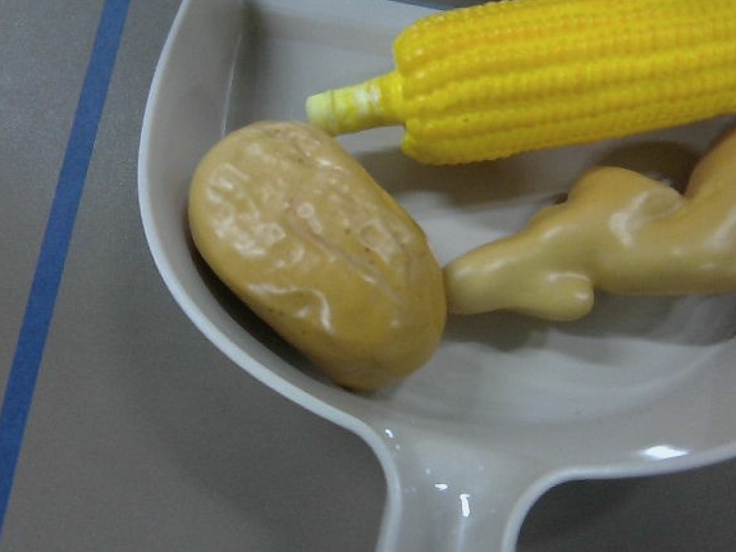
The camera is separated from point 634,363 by 201 millimeters.
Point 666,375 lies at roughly 199 millimeters from the camera.
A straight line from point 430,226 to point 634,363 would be 85 millimeters long.
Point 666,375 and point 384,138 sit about 130 millimeters from each other.
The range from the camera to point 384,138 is 225 millimeters.
